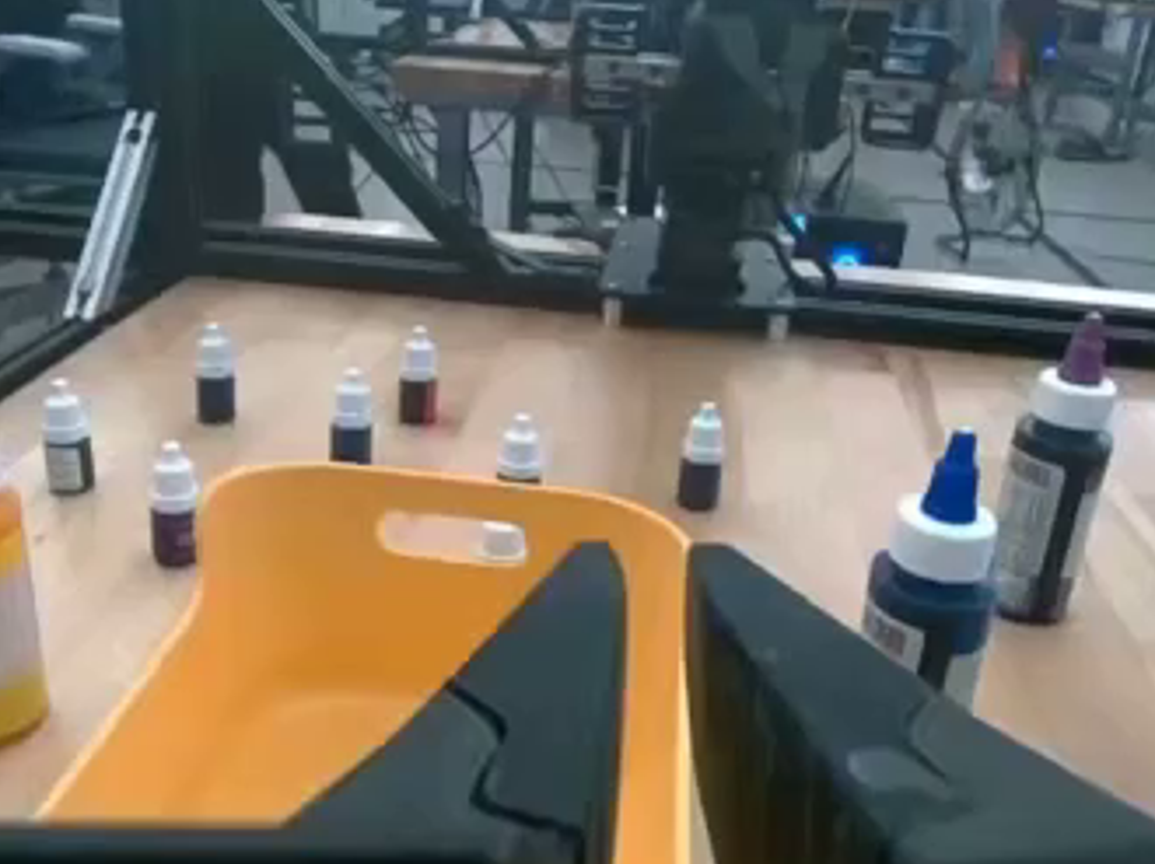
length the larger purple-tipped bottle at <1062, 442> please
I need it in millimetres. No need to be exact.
It's 119 millimeters long.

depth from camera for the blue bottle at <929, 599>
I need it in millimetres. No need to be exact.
309 millimeters from the camera.

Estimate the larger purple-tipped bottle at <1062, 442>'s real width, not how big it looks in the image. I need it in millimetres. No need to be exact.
Maybe 32 millimeters.

